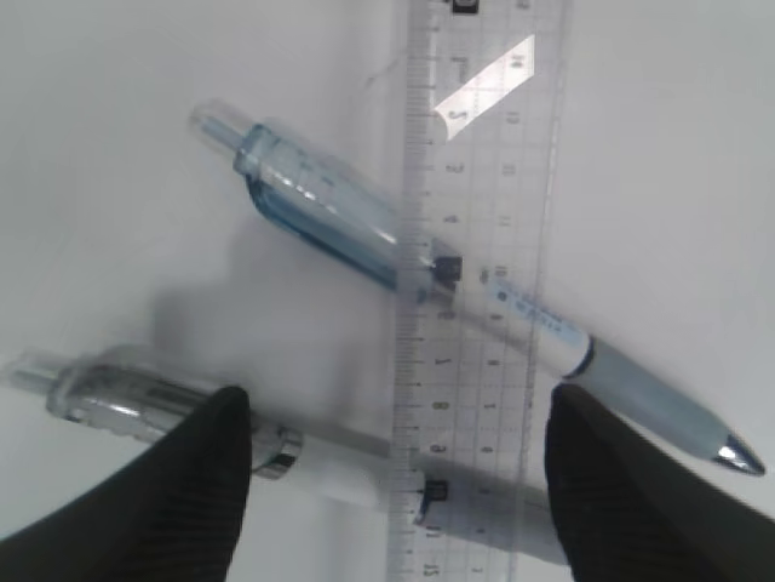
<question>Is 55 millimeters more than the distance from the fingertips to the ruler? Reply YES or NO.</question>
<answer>NO</answer>
